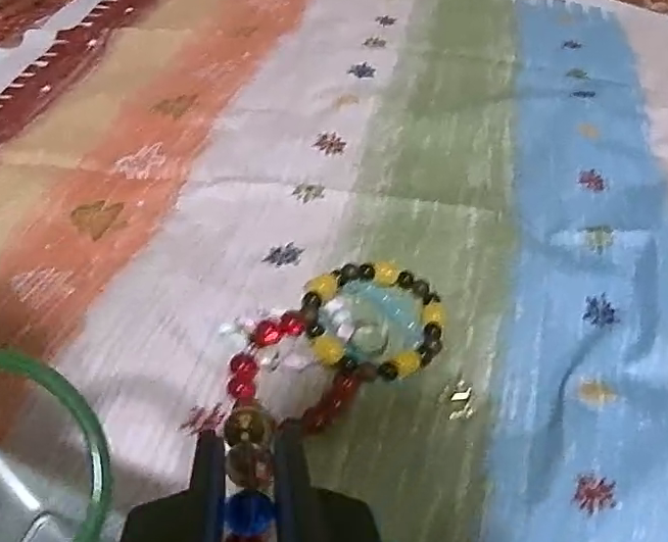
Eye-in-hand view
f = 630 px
What's the camera depth reading for the spot at x=202, y=107?
1) 1055 mm 2) 481 mm
-> 2
The spot at x=344, y=352 or the spot at x=240, y=99, which one's closer?
1) the spot at x=240, y=99 2) the spot at x=344, y=352
-> 2
Estimate how far the spot at x=132, y=396 lies from the spot at x=397, y=135 in the physical scene.
1) 65 mm 2) 131 mm 3) 267 mm
-> 3
Depth of the spot at x=132, y=396 from the viewer?
1) 209 mm 2) 414 mm 3) 294 mm 4) 148 mm
-> 3
